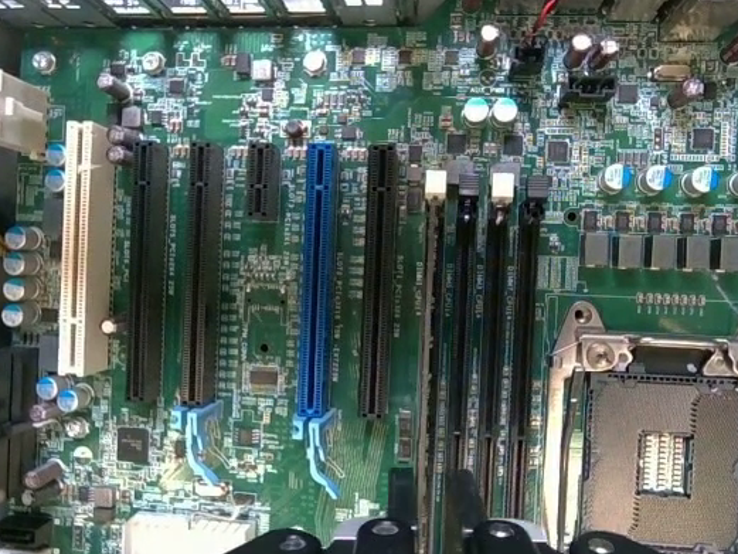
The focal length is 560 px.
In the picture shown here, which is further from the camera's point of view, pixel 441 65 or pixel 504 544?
pixel 441 65

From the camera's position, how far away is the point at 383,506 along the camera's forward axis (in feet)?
0.63

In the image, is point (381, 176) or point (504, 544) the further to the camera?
point (381, 176)

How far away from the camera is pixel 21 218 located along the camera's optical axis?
20.7 centimetres

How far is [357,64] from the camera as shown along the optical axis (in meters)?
0.19

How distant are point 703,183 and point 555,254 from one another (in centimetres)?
4.9

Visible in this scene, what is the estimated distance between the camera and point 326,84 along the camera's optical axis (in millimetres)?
193

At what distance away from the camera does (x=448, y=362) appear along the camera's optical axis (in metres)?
0.19

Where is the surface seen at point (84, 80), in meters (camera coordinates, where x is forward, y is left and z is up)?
(0.204, 0.103, 0.072)

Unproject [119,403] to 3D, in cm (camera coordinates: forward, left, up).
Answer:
(20.4, 9.0, -4.6)

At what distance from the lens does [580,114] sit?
0.18m

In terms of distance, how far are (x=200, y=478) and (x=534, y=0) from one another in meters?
0.20

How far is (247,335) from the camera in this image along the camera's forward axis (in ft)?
0.65

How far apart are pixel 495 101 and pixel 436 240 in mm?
50

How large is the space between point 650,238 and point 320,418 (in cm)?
12.2

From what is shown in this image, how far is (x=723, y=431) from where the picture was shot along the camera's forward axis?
0.574 ft

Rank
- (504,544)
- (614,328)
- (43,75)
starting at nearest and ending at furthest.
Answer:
(504,544)
(614,328)
(43,75)

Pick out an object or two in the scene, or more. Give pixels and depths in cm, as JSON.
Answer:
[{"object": "ram", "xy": [428, 354], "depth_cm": 18.6}, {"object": "CPU socket", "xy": [672, 447], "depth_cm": 17.8}]
